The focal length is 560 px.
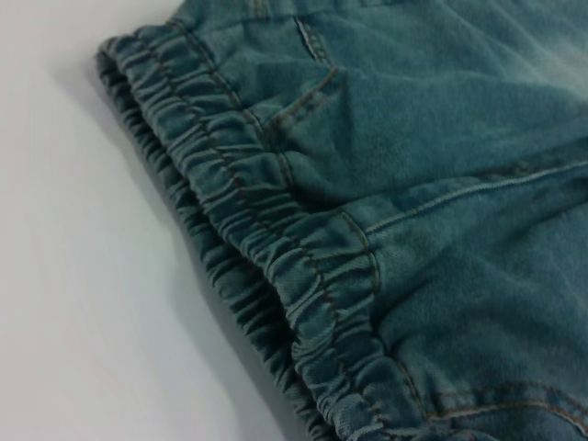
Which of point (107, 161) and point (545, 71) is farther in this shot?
point (545, 71)

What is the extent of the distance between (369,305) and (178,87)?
0.113 metres

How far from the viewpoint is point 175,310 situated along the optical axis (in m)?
0.204

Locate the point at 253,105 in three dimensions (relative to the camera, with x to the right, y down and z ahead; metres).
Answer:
(-0.014, -0.048, 0.228)

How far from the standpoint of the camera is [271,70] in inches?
9.34

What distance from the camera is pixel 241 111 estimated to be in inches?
8.83

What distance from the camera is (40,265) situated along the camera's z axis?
0.197 m

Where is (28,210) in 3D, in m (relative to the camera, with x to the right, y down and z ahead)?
(-0.094, -0.005, 0.205)

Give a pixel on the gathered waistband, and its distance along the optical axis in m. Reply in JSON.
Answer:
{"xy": [258, 211], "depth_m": 0.211}

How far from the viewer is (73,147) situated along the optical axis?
0.223 metres

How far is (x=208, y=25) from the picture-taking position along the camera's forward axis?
0.240m

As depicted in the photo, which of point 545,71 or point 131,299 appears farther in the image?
point 545,71

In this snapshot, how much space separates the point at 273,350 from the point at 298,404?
21 mm

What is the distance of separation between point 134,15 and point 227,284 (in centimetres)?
14.5

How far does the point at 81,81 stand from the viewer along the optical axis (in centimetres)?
23.9

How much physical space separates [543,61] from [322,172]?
8.74 inches

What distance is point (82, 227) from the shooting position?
208 millimetres

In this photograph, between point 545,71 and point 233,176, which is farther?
point 545,71
